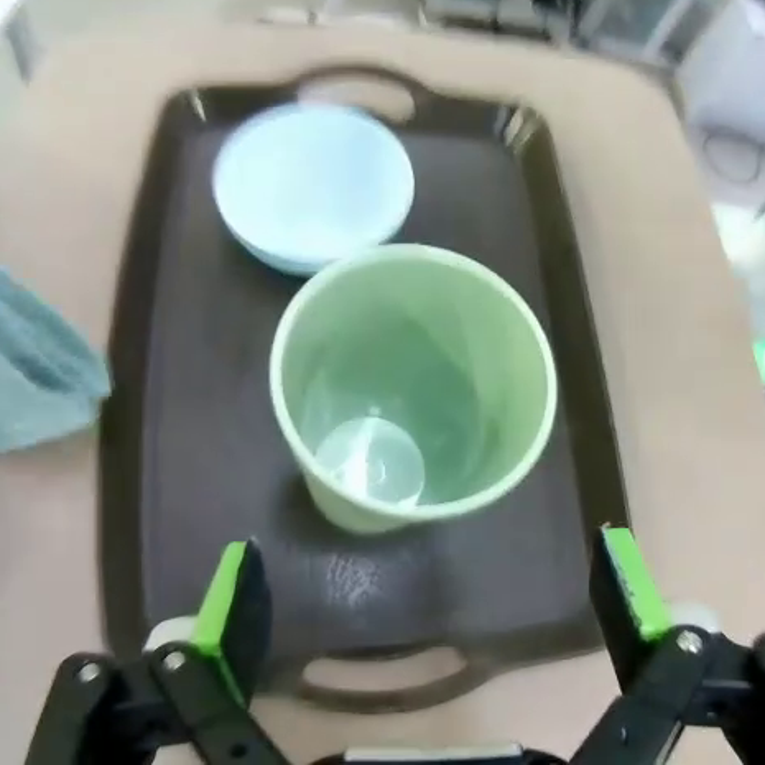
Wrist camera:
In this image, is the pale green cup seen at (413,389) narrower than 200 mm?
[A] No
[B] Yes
B

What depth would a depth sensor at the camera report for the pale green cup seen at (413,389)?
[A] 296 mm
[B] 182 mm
A

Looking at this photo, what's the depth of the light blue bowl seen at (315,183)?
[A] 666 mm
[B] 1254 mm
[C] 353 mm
C

